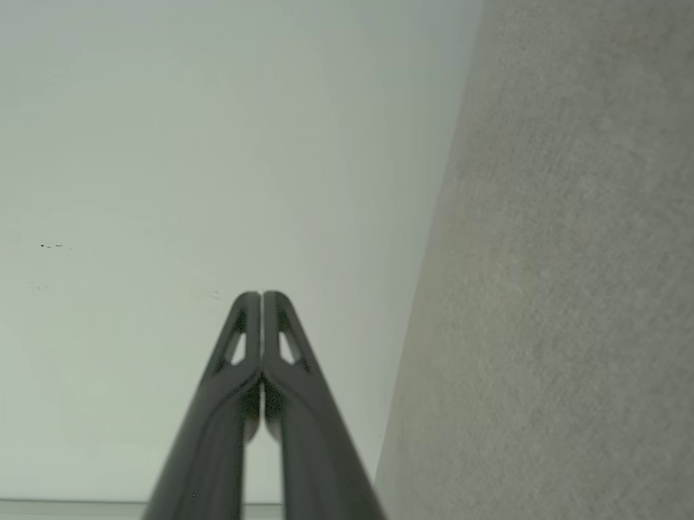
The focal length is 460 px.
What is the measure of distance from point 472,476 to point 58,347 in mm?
572

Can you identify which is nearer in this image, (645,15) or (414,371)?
(645,15)

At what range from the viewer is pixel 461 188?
331mm

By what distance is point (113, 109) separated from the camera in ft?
1.61

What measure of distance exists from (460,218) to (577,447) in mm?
163

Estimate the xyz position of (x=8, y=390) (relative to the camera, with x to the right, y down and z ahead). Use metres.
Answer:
(-0.512, 0.199, 0.601)

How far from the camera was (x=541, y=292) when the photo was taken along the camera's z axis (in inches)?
9.42

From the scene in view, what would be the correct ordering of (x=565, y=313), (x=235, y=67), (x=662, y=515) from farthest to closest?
(x=235, y=67) → (x=565, y=313) → (x=662, y=515)

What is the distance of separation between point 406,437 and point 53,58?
1.784ft

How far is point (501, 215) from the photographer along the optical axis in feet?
0.91

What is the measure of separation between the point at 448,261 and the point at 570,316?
0.13 metres

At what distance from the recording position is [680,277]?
16.9 centimetres

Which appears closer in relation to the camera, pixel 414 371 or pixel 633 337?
pixel 633 337

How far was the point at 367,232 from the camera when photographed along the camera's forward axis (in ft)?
1.98

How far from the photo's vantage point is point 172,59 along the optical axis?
0.49 m

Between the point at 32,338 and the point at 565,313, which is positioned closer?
the point at 565,313

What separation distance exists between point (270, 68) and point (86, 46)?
20.5 centimetres

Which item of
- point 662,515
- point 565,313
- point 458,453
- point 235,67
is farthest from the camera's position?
point 235,67

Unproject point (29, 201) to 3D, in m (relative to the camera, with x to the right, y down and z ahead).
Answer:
(-0.393, -0.075, 0.506)

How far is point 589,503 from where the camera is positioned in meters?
0.20

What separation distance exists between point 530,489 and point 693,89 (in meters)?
0.19

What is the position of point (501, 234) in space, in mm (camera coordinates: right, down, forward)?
(84, -14, 275)

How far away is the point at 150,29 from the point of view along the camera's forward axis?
0.47 metres
